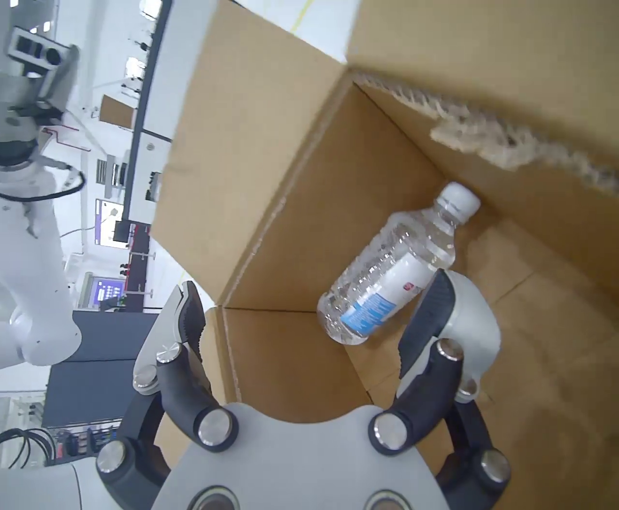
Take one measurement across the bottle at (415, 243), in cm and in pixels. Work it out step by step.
Real size ~ 19.0 cm
Edge pixels: (322, 325), (473, 194)
Apparent size = sqrt((473 - 322)**2 + (325 - 194)**2) = 200 px
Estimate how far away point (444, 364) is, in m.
0.072
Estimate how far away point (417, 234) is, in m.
0.198
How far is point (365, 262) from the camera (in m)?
0.231
